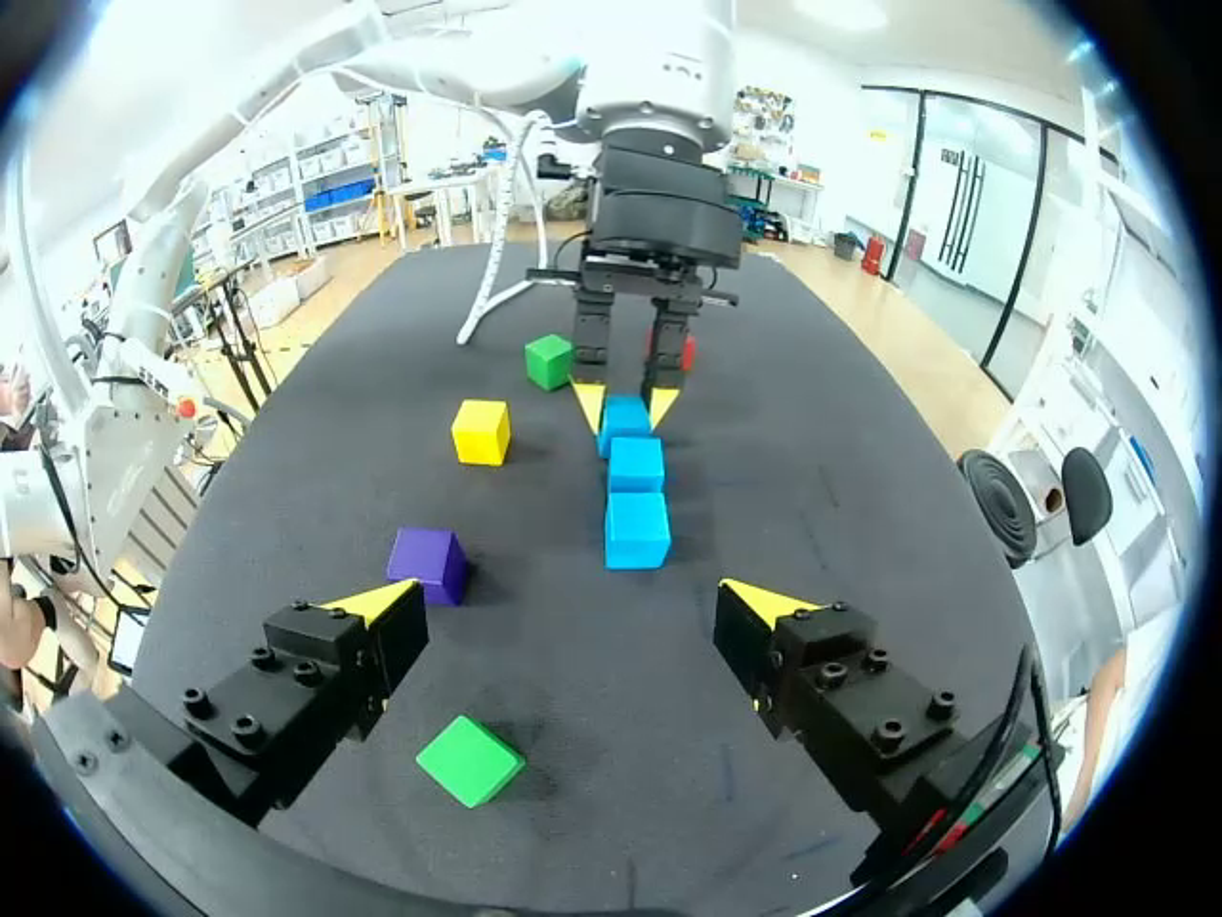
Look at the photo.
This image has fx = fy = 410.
To reach the light-blue cube @ (638, 524), does the purple cube @ (426, 554) need to go left or right, judging by the image? Return JSON. Answer: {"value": "right"}
To bring the green cube @ (548, 354) over to the purple cube @ (426, 554), does the robot need to move it down or up in the image? Return JSON. Answer: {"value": "down"}
Is the light-blue cube @ (638, 524) under 64 mm wide? Return JSON. Answer: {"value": true}
